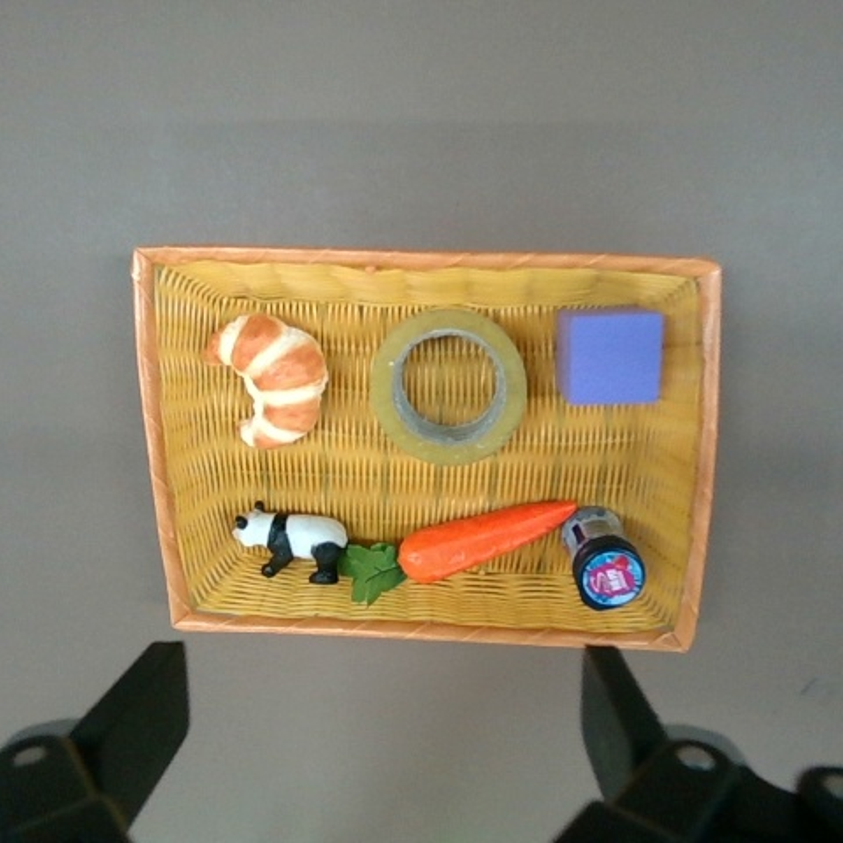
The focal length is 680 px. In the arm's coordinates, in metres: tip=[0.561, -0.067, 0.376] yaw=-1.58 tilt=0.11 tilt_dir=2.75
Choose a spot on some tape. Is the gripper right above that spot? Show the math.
Tape: pixel (446, 383)
Spot straight below the gripper: (433, 417)
Offset right in the picture ≈ 0.012 m
Offset up in the picture ≈ 0.026 m
Picture right, in the arm's axes = (cos(yaw), sin(yaw)) = (cos(-1.58), sin(-1.58)) = (-0.009, -1.000)
Picture up, in the arm's axes = (-sin(yaw), cos(yaw)) = (1.000, -0.009)
Move = offset right × picture right + offset up × picture up = 0.012 × (-0.009, -1.000) + 0.026 × (1.000, -0.009) = (0.026, -0.012) m
New position = tip + move = (0.561, -0.067) + (0.026, -0.012) = (0.587, -0.079) m
Distance to move = √(0.026² + (-0.012)²) = 0.029 m
Lined up (within 0.02 m)? 0.029 ≥ 0.02, so no
